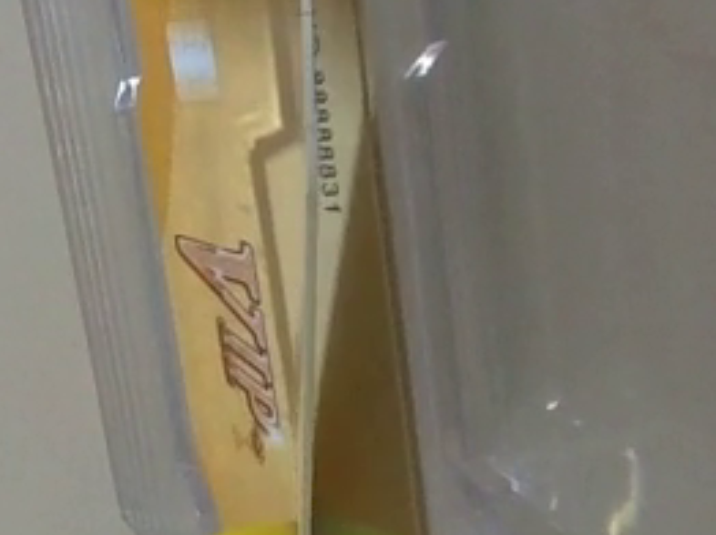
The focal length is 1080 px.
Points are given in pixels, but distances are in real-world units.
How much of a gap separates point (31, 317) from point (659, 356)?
0.106 metres

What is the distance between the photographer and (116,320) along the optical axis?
174mm

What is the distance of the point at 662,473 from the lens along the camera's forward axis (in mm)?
195

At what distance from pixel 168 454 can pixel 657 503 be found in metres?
0.087

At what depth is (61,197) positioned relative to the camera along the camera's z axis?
0.551 ft

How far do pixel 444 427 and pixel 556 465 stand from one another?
0.022 metres

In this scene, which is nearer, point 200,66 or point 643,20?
point 200,66

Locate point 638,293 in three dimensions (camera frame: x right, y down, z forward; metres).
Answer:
(0.047, 0.004, 0.185)

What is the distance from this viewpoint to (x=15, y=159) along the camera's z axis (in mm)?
166

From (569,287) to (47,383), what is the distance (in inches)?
3.48

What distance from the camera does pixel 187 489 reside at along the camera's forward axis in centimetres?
18.4

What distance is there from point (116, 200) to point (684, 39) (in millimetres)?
95

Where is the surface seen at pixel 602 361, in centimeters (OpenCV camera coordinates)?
(4.1, 1.6, 18.8)

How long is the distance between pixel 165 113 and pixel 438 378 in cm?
7.0

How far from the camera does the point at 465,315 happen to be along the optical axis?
0.597 ft

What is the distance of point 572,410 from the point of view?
189 millimetres

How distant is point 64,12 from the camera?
16.0 centimetres

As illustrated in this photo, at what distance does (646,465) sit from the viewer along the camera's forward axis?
194mm

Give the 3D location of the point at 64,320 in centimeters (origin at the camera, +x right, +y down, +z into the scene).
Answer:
(-4.8, 0.9, 17.4)
